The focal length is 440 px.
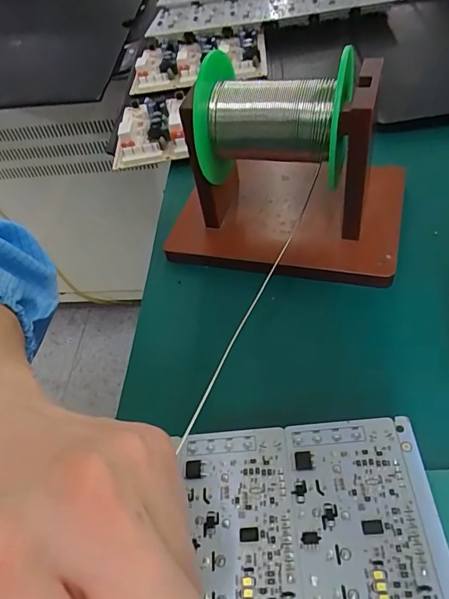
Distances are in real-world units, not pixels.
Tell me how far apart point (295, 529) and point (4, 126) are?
867 millimetres

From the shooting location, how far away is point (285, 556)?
14.7 cm

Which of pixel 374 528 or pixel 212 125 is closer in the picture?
pixel 374 528

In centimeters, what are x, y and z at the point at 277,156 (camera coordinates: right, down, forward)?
(2.9, -7.9, 24.2)

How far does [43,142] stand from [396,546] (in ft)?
2.766

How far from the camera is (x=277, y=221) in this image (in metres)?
0.277

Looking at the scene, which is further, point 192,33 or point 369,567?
point 192,33

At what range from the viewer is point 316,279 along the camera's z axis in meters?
0.253

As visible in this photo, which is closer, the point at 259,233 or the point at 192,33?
the point at 259,233

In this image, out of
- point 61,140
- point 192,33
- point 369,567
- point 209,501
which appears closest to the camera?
point 369,567

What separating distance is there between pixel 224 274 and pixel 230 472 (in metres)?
0.133

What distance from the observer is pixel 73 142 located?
790 millimetres

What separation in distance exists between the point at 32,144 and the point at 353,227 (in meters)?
0.741

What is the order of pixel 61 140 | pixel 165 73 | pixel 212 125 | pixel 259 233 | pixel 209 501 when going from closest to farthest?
pixel 209 501 < pixel 212 125 < pixel 259 233 < pixel 165 73 < pixel 61 140

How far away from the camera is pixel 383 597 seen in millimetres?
136

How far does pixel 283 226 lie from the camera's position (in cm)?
27.5

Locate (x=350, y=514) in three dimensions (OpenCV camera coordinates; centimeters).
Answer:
(4.4, 7.5, 15.2)

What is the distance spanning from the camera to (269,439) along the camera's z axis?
17.2 cm

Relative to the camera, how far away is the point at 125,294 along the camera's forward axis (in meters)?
1.075

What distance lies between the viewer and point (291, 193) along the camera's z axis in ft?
0.948

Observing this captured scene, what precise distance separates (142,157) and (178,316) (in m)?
0.151

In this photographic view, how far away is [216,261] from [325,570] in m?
0.174

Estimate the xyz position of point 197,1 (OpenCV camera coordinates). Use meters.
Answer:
(-0.034, -0.372, 0.543)
